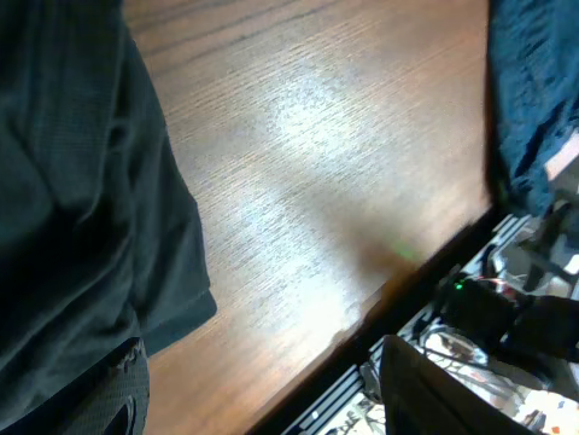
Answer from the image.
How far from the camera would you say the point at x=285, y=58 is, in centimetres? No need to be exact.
23cm
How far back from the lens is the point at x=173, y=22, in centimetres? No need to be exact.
18cm
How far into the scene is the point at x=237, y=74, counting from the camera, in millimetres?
212mm
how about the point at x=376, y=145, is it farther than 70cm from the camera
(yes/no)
No
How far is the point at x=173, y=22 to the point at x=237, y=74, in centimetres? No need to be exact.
4cm
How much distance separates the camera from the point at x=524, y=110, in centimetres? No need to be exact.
41cm
